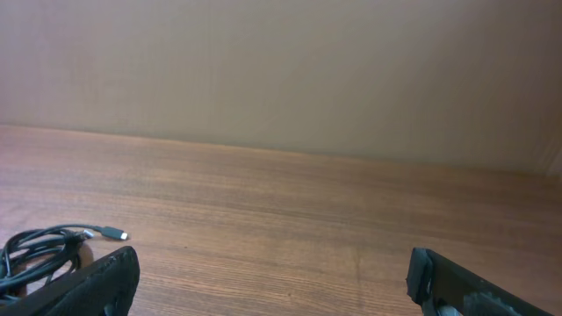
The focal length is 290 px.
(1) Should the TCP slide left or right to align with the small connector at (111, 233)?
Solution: left
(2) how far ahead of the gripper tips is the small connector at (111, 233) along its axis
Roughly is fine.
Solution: Approx. 21 cm.
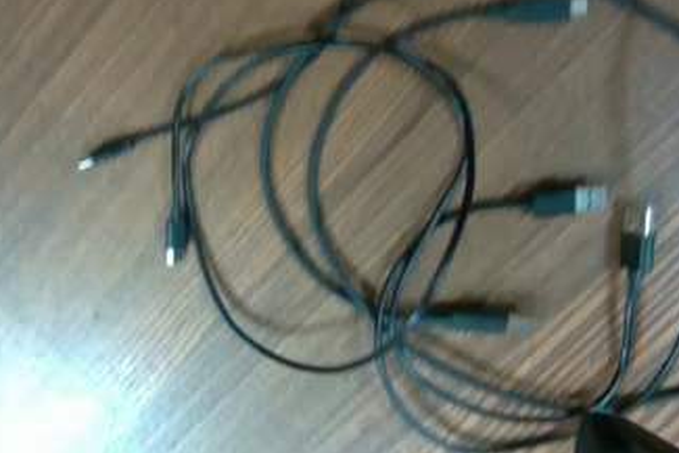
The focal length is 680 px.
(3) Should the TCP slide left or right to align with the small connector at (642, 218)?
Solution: right
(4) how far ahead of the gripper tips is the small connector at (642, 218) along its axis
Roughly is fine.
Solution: Approx. 19 cm.
